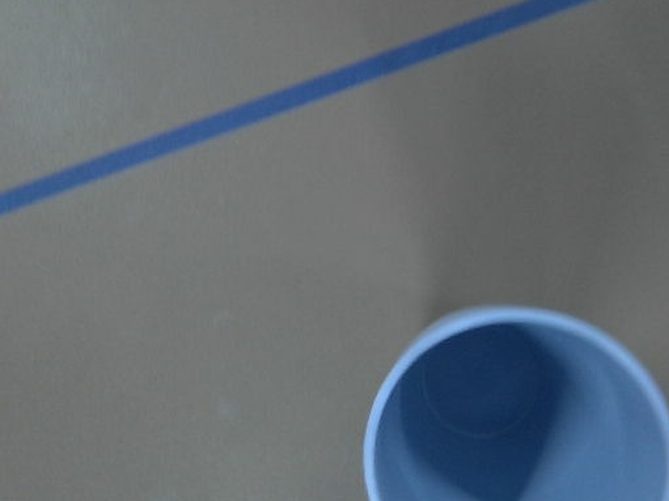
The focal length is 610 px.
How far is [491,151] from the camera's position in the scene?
260 mm

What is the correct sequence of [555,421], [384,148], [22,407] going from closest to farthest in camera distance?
[555,421], [384,148], [22,407]

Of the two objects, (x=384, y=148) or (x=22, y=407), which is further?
(x=22, y=407)

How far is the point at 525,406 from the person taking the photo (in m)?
0.256

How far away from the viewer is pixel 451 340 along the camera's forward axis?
0.852 ft

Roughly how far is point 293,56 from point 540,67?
0.353ft

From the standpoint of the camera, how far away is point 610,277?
0.253 meters

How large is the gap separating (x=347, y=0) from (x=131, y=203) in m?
0.134

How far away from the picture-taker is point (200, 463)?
0.920ft

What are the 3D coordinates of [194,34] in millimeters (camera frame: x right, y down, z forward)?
(-63, -98, 280)

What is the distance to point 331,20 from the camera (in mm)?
270

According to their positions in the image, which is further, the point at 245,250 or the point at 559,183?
the point at 245,250

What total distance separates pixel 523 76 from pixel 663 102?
0.059m

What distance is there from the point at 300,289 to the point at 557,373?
0.377 feet

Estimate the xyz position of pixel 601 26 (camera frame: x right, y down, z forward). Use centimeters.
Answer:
(11.3, -9.5, 25.2)

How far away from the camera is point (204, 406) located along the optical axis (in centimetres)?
28.0

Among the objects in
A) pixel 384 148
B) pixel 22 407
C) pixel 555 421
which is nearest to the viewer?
pixel 555 421

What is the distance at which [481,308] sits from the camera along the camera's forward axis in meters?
0.261

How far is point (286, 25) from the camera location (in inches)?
10.75

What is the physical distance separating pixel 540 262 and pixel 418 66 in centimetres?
10.0

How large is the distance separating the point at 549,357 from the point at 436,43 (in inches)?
5.61

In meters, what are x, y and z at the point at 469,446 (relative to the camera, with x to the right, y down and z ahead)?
(0.057, 0.083, 0.254)

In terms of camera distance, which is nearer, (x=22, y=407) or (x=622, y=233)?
(x=622, y=233)
